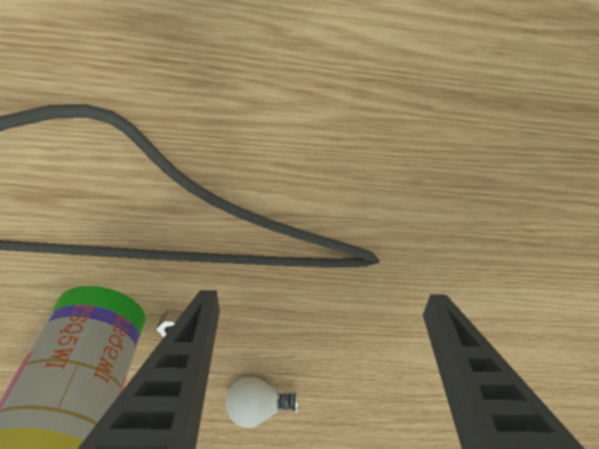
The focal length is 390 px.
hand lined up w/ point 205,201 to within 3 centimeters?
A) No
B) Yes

A) No

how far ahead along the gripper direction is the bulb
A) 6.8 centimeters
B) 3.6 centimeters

A) 6.8 centimeters

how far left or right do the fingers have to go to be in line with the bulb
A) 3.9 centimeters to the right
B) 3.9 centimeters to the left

B) 3.9 centimeters to the left

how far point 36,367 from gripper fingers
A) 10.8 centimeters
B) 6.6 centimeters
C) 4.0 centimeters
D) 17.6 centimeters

D) 17.6 centimeters

